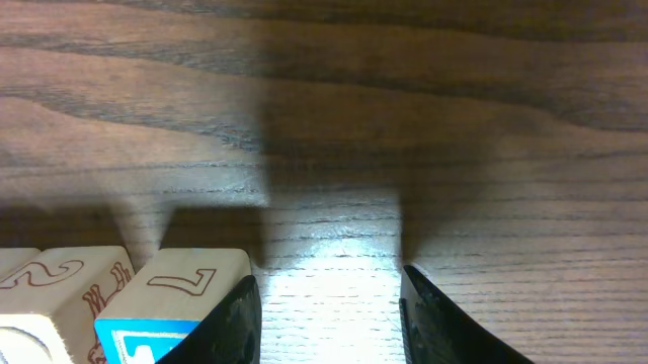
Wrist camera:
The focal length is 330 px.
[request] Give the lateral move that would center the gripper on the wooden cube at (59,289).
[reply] Just about 69 millimetres left.
